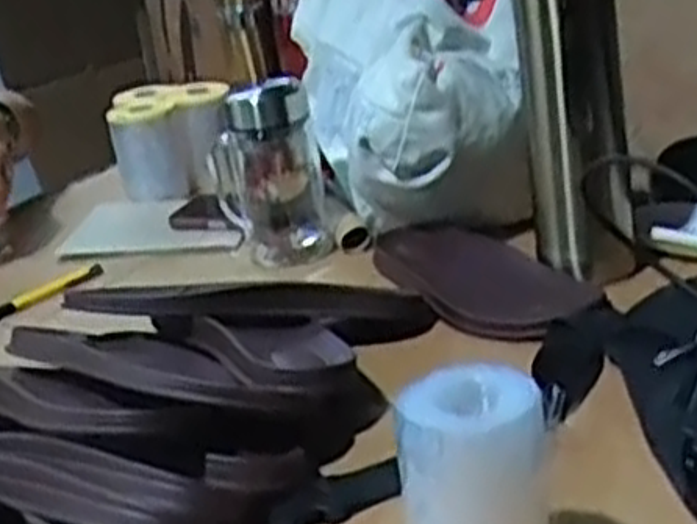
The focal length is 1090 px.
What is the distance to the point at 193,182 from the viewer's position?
1.23 m

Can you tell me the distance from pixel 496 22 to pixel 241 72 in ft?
1.15

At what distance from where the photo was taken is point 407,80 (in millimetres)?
892

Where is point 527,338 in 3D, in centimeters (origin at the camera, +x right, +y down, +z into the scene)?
(12.6, 5.4, 76.4)

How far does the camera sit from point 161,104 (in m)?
1.20

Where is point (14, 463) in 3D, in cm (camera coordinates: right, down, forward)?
(-17.7, 10.7, 59.0)

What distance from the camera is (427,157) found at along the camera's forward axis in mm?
917

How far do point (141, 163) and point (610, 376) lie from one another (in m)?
0.66

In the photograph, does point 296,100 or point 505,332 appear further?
point 296,100

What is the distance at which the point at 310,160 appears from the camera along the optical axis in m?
1.02

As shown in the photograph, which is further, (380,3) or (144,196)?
(144,196)

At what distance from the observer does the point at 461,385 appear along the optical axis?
1.676 ft

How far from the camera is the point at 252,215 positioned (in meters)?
1.01

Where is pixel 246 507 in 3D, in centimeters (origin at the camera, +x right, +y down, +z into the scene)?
(-5.5, 13.1, 58.9)

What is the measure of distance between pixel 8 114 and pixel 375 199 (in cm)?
46.0

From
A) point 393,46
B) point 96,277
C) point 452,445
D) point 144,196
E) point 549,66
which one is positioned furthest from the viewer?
point 144,196

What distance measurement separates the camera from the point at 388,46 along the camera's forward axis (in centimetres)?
93.5

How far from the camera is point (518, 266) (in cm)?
83.2

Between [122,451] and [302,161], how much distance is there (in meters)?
0.46

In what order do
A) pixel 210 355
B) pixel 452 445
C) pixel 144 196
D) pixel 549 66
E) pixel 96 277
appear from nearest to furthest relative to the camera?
pixel 452 445 < pixel 210 355 < pixel 549 66 < pixel 96 277 < pixel 144 196

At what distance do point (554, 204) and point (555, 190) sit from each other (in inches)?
0.45

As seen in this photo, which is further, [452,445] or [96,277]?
[96,277]

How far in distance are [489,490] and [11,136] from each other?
0.85 m
